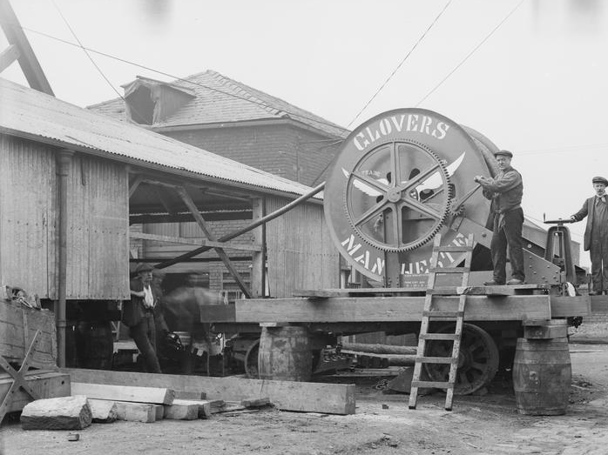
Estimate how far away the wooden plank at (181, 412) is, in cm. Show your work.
Opposite edges: (164, 411), (198, 412)
Physical size ≈ 32.9 cm
Size in the image = √((198 - 164)² + (412 - 411)²) = 34 px
Focal length ≈ 860 px
Depth = focal length · physical size / size in the image = 860 · 32.9 / 34 = 832.2 cm
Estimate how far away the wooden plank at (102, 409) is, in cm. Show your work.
Opposite edges: (89, 408), (116, 408)
Physical size ≈ 25.5 cm
Size in the image = 116 - 89 = 27 px
Depth = focal length · physical size / size in the image = 860 · 25.5 / 27 = 812.2 cm
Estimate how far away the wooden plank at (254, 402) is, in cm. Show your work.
Opposite edges: (240, 404), (270, 402)
Physical size ≈ 32.6 cm
Size in the image = √((270 - 240)² + (404 - 402)²) = 30 px
Depth = focal length · physical size / size in the image = 860 · 32.6 / 30 = 934.5 cm
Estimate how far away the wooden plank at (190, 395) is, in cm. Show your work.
Opposite edges: (174, 395), (206, 395)
Physical size ≈ 35.9 cm
Size in the image = 206 - 174 = 32 px
Depth = focal length · physical size / size in the image = 860 · 35.9 / 32 = 964.8 cm
